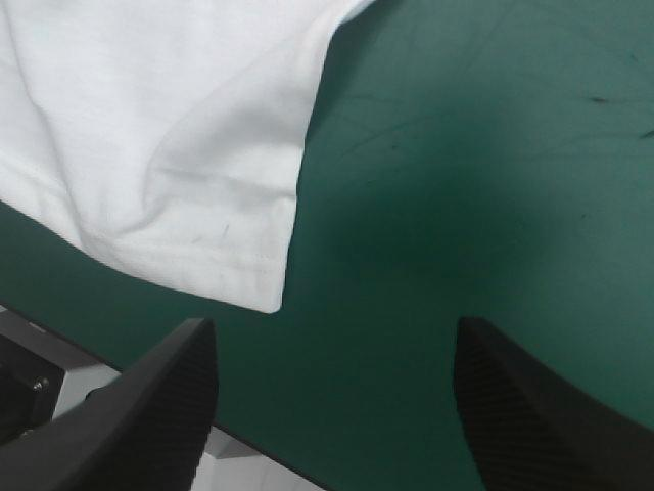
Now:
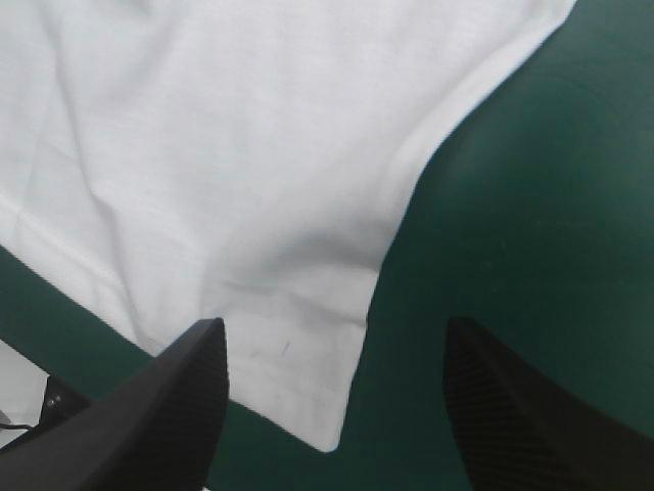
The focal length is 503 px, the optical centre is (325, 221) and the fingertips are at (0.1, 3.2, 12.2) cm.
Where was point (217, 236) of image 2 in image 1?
[156, 133]
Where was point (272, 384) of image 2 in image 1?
[216, 265]
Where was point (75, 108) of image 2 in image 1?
[10, 16]
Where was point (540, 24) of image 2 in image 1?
out of view
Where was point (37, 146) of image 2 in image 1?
out of view
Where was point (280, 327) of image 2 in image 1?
[219, 212]
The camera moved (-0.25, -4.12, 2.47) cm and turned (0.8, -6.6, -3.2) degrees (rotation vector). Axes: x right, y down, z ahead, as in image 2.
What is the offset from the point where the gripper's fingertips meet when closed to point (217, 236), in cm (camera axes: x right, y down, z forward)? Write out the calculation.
In image 1: (156, 133)
Lens distortion: small
With the camera's turn undone = (156, 133) rotated by (-0.8, 6.6, 3.2) degrees = (223, 135)
Disparity in y = 135 - 236 = -101 px
Pixels from centre = 135 - 221 = -86 px
Depth = (focal length * move down - pixels from centre * move ahead) / disparity = (503 * (-4.12) - (-86) * 2.47) / (-101) = (-2072.36 - (-212.42)) / (-101) = -1859.94 / (-101) = 18.4 cm
Right of the camera = (x - centre x) * depth / focal length = (217 - 325) * 18.4 / 503 = -4.0 cm
Down from the camera = (y - centre y) * depth / focal length = (236 - 221) * 18.4 / 503 = 0.5 cm
Offset = (right, down, depth) - fingertips = (-4.0, 0.5, 18.4) - (0.1, 3.2, 12.2) = (-4.1, -2.7, 6.2) cm
Would the fingertips close on that exact spot? no
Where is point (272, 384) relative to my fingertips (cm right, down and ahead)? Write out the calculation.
In image 1: (216, 265)
Lens distortion: small
With the camera's turn undone = (216, 265) rotated by (-0.8, 6.6, 3.2) degrees = (273, 267)
Disparity in y = 267 - 384 = -117 px
Pixels from centre = 267 - 221 = 46 px
Depth = (focal length * move down - pixels from centre * move ahead) / disparity = (503 * (-4.12) - 46 * 2.47) / (-117) = (-2072.36 - 113.62) / (-117) = -2185.98 / (-117) = 18.7 cm
Right of the camera = (x - centre x) * depth / focal length = (272 - 325) * 18.7 / 503 = -2.0 cm
Down from the camera = (y - centre y) * depth / focal length = (384 - 221) * 18.7 / 503 = 6.1 cm
Offset = (right, down, depth) - fingertips = (-2.0, 6.1, 18.7) - (0.1, 3.2, 12.2) = (-2.1, 2.9, 6.5) cm
Would the fingertips close on that exact spot? no
